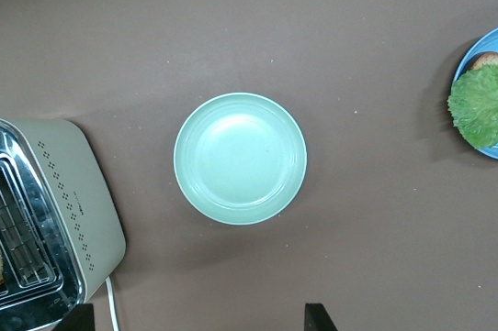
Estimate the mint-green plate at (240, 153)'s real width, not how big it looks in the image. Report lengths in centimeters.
19.8 cm
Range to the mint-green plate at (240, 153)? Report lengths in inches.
21.6 in
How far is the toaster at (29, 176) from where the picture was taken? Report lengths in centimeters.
38.3 cm
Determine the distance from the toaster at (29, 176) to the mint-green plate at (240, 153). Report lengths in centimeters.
29.0 cm
